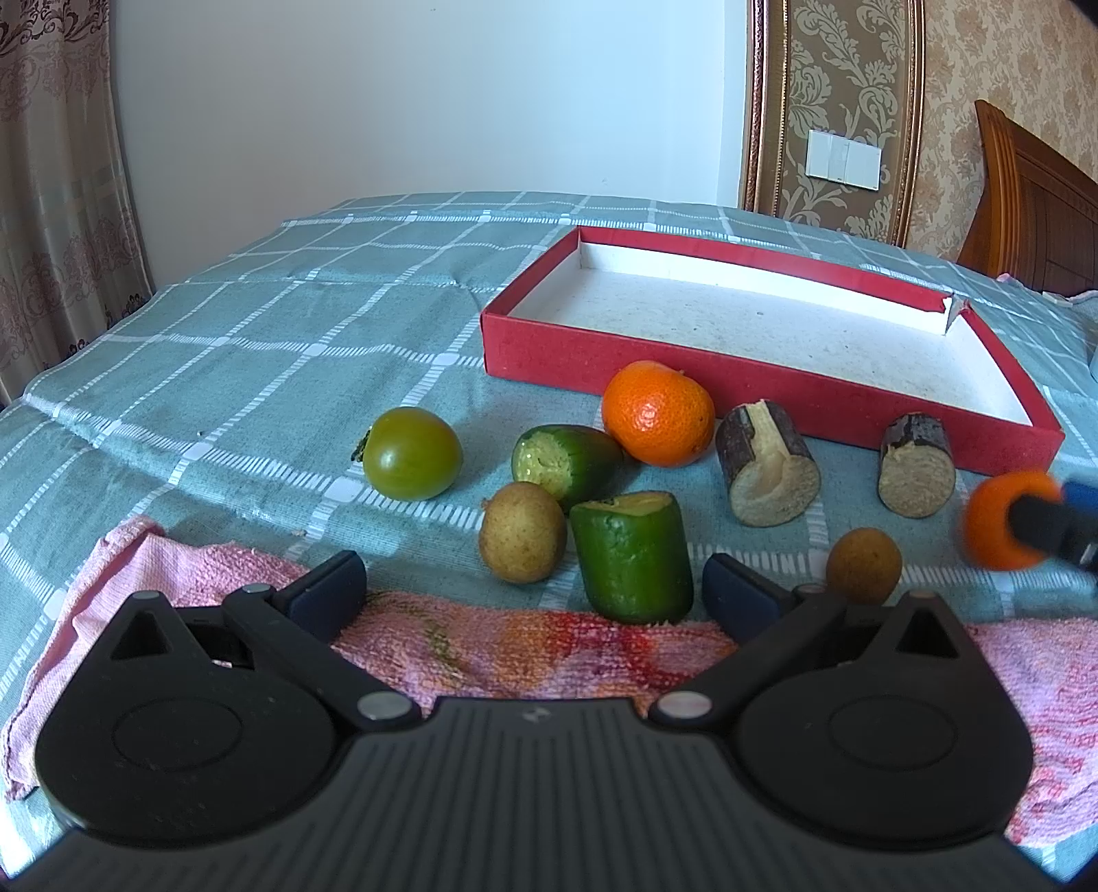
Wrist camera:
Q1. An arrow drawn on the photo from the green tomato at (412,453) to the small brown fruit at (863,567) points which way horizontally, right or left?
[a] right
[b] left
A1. a

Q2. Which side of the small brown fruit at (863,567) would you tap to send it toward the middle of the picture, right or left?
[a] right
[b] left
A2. a

